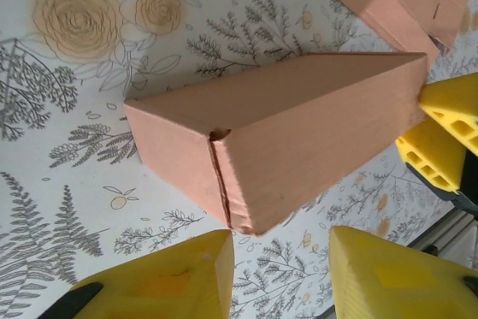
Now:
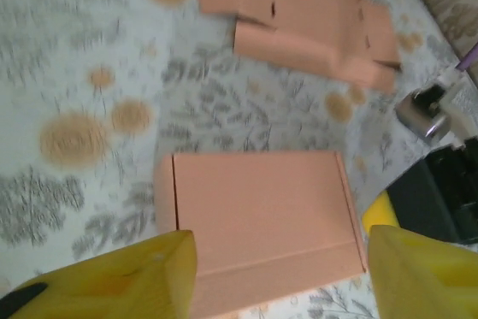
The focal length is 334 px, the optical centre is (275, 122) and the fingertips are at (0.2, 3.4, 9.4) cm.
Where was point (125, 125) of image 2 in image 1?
[150, 20]
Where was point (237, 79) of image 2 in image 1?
[293, 4]
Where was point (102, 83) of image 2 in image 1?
out of view
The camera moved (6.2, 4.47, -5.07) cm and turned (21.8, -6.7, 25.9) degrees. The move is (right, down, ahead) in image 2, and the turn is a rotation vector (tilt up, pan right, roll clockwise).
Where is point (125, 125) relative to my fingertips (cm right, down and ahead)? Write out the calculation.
Same point in image 1: (150, 20)
Lens distortion: small
Corrected for the turn = (150, 20) rotated by (-21.8, 6.7, -25.9) degrees = (191, 200)
Shift in y = 200 - 125 = 75 px
Pixels from centre = 200 - 122 = 78 px
Depth = (focal length * move down - pixels from centre * move ahead) / shift = (334 * 4.47 - 78 * (-5.07)) / 75 = (1492.98 - (-395.46)) / 75 = 1888.44 / 75 = 25.2 cm
Right of the camera = (x - centre x) * depth / focal length = (125 - 275) * 25.2 / 334 = -11.3 cm
Down from the camera = (y - centre y) * depth / focal length = (125 - 122) * 25.2 / 334 = 0.2 cm
From the fingertips = (right, down, depth) - fingertips = (-11.3, 0.2, 25.2) - (0.2, 3.4, 9.4) = (-11.5, -3.2, 15.8) cm
Between the fingers? no
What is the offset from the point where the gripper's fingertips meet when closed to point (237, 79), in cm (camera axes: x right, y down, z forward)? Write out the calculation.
Same point in image 1: (293, 4)
Lens distortion: small
Corrected for the turn = (293, 4) rotated by (-21.8, 6.7, -25.9) degrees = (306, 127)
Shift in x = 306 - 237 = 69 px
Pixels from centre = 306 - 275 = 31 px
Depth = (focal length * move right - pixels from centre * move ahead) / shift = (334 * 6.2 - 31 * (-5.07)) / 69 = (2070.8 - (-157.17)) / 69 = 2227.97 / 69 = 32.3 cm
Right of the camera = (x - centre x) * depth / focal length = (237 - 275) * 32.3 / 334 = -3.7 cm
Down from the camera = (y - centre y) * depth / focal length = (79 - 122) * 32.3 / 334 = -4.2 cm
From the fingertips = (right, down, depth) - fingertips = (-3.7, -4.2, 32.3) - (0.2, 3.4, 9.4) = (-3.9, -7.6, 22.9) cm
Between the fingers? no
